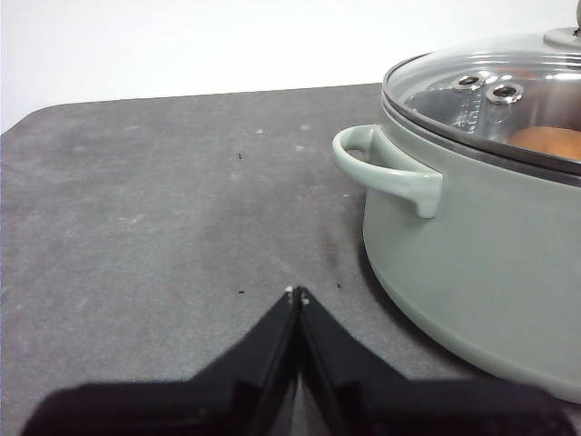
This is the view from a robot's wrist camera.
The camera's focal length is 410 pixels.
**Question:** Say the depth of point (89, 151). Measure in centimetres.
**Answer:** Around 53.9 centimetres.

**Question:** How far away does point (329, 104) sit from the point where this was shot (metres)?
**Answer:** Roughly 0.663 metres from the viewpoint.

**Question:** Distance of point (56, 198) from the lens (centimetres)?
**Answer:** I'd say 43.7 centimetres.

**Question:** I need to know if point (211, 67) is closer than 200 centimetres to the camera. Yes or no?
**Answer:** Yes.

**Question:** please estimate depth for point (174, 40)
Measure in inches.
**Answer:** 26.8 inches or so.

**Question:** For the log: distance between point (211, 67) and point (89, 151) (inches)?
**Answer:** They're about 10.6 inches apart.

